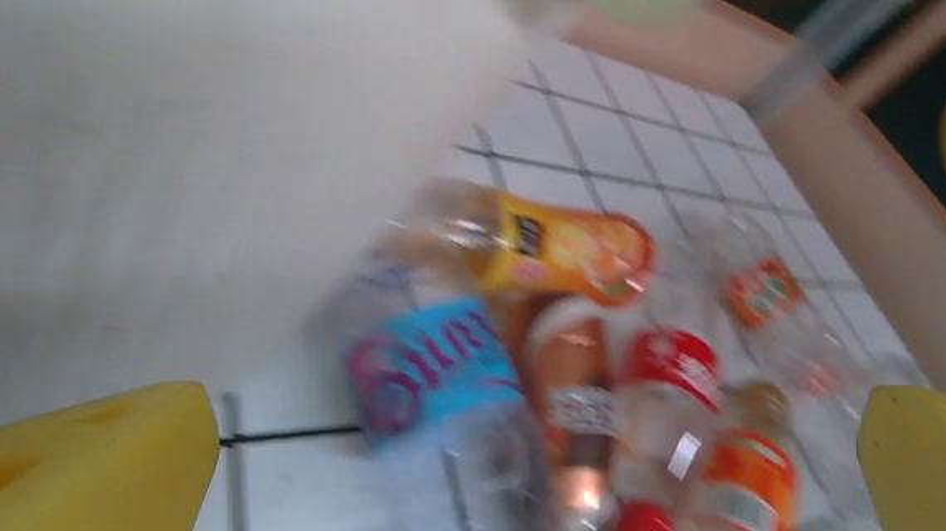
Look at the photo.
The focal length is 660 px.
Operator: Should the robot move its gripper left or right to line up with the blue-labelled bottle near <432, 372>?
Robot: left
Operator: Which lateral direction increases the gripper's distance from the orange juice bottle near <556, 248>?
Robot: left
